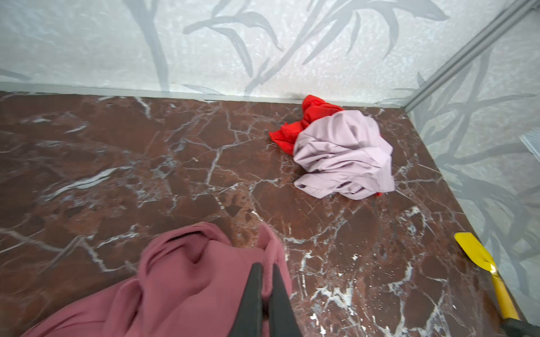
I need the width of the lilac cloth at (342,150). 7.3 inches.
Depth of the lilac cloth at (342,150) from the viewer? 14.3 inches.
